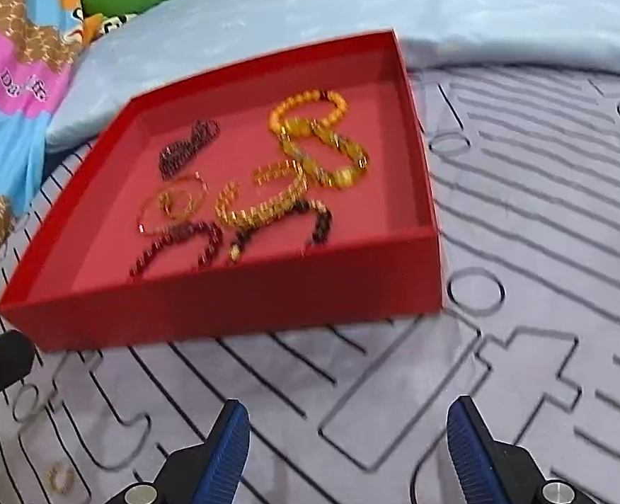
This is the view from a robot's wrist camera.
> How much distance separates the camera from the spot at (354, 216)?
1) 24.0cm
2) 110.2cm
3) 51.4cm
1
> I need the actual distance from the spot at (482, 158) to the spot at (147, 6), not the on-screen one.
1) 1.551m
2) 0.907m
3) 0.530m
2
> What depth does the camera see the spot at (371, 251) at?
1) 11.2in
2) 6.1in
2
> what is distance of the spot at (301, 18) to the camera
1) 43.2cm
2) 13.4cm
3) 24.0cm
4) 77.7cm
1
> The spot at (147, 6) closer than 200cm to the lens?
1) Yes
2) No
1
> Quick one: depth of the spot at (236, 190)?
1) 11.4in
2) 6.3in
1
